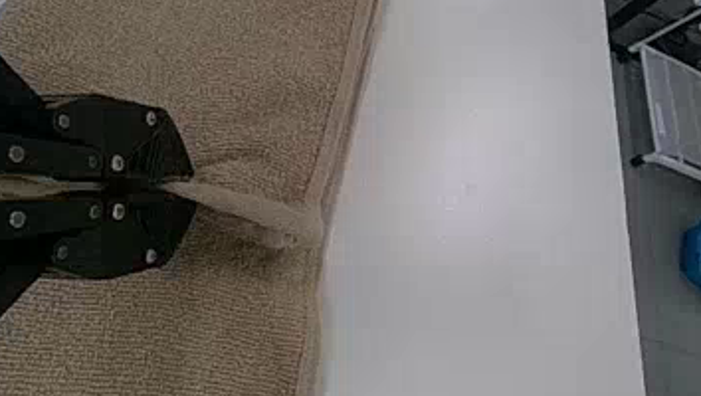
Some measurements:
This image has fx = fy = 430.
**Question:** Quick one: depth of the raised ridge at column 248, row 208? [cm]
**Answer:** 19.2 cm

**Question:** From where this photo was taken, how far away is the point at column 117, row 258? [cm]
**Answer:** 14.3 cm

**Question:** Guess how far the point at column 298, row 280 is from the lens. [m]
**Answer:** 0.213 m

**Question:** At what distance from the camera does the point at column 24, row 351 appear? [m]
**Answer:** 0.165 m

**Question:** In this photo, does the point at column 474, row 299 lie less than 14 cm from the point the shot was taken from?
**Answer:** no

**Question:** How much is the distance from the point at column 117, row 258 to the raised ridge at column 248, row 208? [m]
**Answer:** 0.061 m

